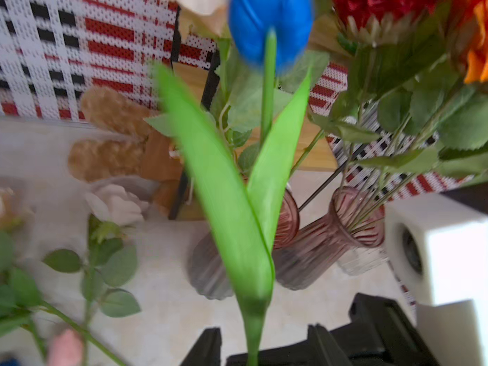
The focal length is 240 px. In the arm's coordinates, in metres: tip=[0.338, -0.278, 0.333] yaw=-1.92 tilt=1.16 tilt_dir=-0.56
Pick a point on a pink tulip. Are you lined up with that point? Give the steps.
Pink tulip: pixel (64, 357)
Spot straight below the gripper: (248, 344)
Error right in the picture ≈ -0.120 m
Error up in the picture ≈ 0.016 m (measured in the arm's xy plane; from this camera angle, the point appears below the landing spot)
Picture right, in the arm's axes = (cos(yaw), sin(yaw)) = (cos(-1.92), sin(-1.92)) = (-0.342, -0.940)
Picture up, in the arm's axes = (-sin(yaw), cos(yaw)) = (0.940, -0.342)
Move = error right * picture right + error up * picture up = -0.120 * (-0.342, -0.940) + 0.016 * (0.940, -0.342) = (0.056, 0.107) m
Goal = tip + move = (0.338, -0.278) + (0.056, 0.107) = (0.394, -0.171) m
Length of the move = sqrt(0.056^2 + 0.107^2) = 0.121 m
Lined up (within 0.02 m)? 0.121 >= 0.02, so no
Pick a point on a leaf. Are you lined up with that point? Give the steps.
Leaf: pixel (120, 303)
Spot straight below the gripper: (248, 344)
Error right in the picture ≈ -0.082 m
Error up in the picture ≈ 0.085 m
Picture right, in the arm's axes = (cos(yaw), sin(yaw)) = (cos(-1.92), sin(-1.92)) = (-0.342, -0.940)
Picture up, in the arm's axes = (-sin(yaw), cos(yaw)) = (0.940, -0.342)
Move = error right * picture right + error up * picture up = -0.082 * (-0.342, -0.940) + 0.085 * (0.940, -0.342) = (0.108, 0.048) m
Goal = tip + move = (0.338, -0.278) + (0.108, 0.048) = (0.446, -0.230) m
Length of the move = sqrt(0.108^2 + 0.048^2) = 0.118 m
Lined up (within 0.02 m)? 0.118 >= 0.02, so no
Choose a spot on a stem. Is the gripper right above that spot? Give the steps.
Stem: pixel (53, 309)
Spot straight below the gripper: (248, 344)
Error right in the picture ≈ -0.156 m
Error up in the picture ≈ 0.068 m
Picture right, in the arm's axes = (cos(yaw), sin(yaw)) = (cos(-1.92), sin(-1.92)) = (-0.342, -0.940)
Picture up, in the arm's axes = (-sin(yaw), cos(yaw)) = (0.940, -0.342)
Move = error right * picture right + error up * picture up = -0.156 * (-0.342, -0.940) + 0.068 * (0.940, -0.342) = (0.117, 0.123) m
Goal = tip + move = (0.338, -0.278) + (0.117, 0.123) = (0.455, -0.155) m
Length of the move = sqrt(0.117^2 + 0.123^2) = 0.170 m
Lined up (within 0.02 m)? 0.170 >= 0.02, so no
